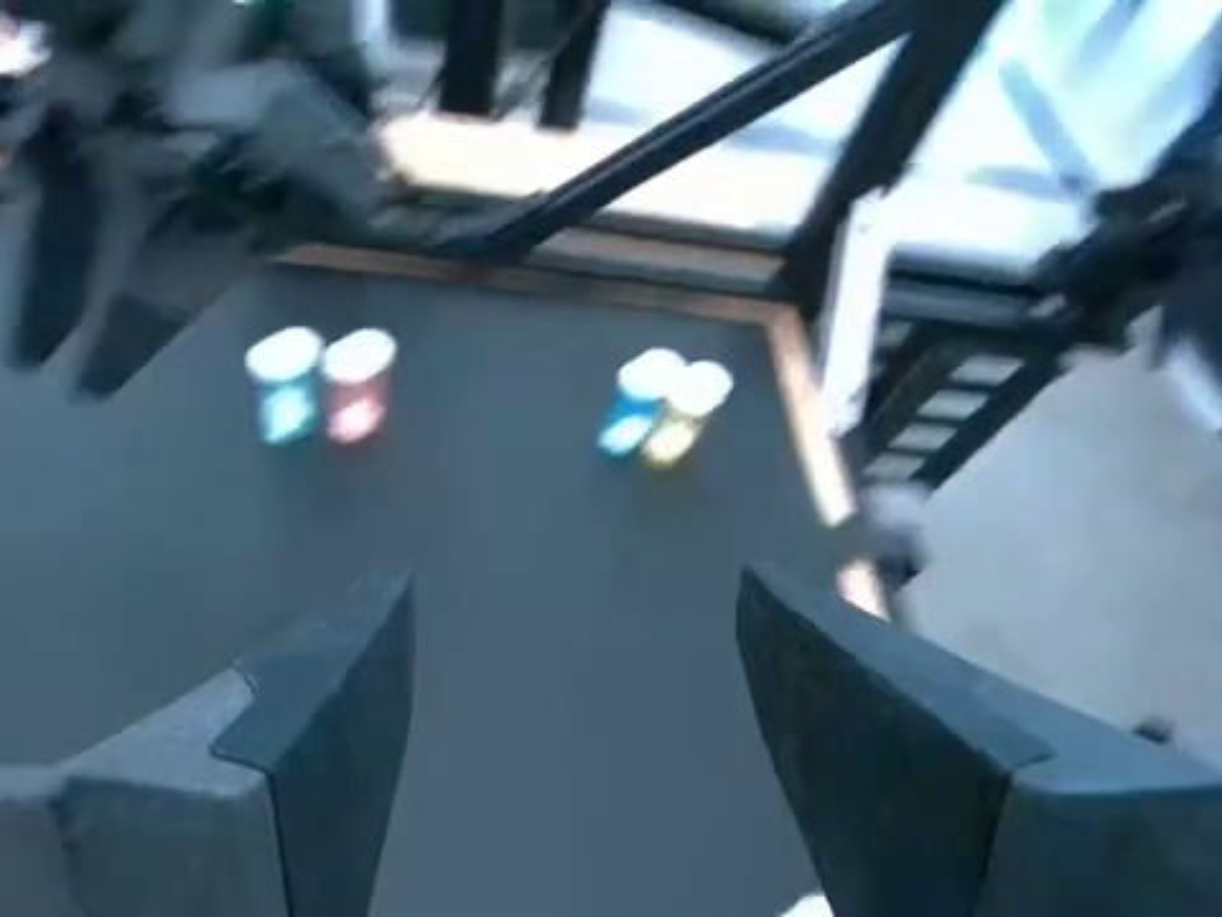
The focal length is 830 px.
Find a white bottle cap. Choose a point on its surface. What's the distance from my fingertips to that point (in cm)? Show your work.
Where the fingertips would meet: at (572, 610), depth ≈ 11.0 cm
White bottle cap: at (362, 355), depth ≈ 42.8 cm
Forward = object depth − fingertip depth = 42.8 − 11.0 = 31.8 cm
Right of the fingertips ≈ -7.9 cm
Down from the fingertips ≈ -7.7 cm
Straight-line distance = √(forward² + right² + down²) = √(31.8² + (-7.9)² + (-7.7)²) = 33.7 cm
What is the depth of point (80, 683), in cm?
36.5
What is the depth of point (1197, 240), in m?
0.536
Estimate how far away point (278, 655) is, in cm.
7.8
